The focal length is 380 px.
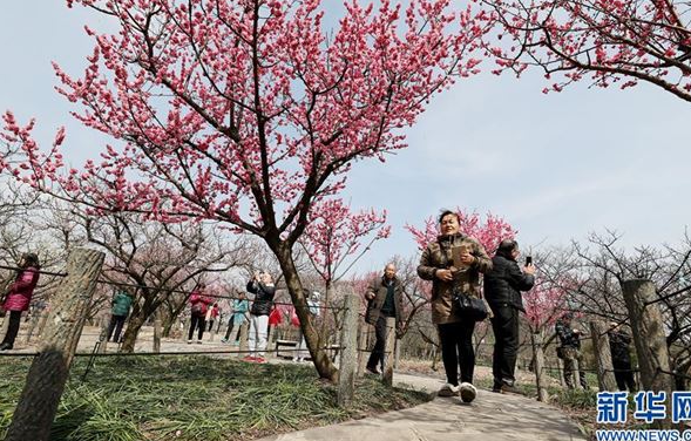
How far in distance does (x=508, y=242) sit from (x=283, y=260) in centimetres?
319

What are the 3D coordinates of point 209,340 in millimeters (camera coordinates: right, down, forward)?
(-6990, 6188, 19575)

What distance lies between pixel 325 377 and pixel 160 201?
413 centimetres

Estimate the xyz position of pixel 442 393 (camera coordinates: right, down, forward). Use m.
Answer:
(1.15, 2.03, 4.42)

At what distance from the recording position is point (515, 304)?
4978 millimetres

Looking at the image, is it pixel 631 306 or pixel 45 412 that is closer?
pixel 45 412

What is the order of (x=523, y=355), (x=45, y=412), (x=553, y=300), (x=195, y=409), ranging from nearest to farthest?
(x=45, y=412) < (x=195, y=409) < (x=553, y=300) < (x=523, y=355)

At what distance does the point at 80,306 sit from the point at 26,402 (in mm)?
552

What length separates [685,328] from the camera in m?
3.56

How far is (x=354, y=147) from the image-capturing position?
588cm

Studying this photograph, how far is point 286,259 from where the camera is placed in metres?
5.29

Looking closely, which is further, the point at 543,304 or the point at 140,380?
the point at 543,304

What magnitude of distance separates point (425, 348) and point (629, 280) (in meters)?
24.7

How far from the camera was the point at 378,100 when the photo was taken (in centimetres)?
583

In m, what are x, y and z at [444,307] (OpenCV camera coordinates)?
(1.06, 0.94, 4.03)

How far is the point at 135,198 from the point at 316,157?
342 centimetres

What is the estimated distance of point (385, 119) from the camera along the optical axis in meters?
5.76

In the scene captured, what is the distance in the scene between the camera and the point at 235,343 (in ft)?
60.0

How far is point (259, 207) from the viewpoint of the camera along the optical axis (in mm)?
5338

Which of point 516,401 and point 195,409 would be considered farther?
point 516,401

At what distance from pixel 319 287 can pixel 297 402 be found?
31.0 meters

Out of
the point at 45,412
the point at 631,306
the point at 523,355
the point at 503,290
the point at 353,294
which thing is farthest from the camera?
the point at 523,355

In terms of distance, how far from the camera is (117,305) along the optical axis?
11.5m
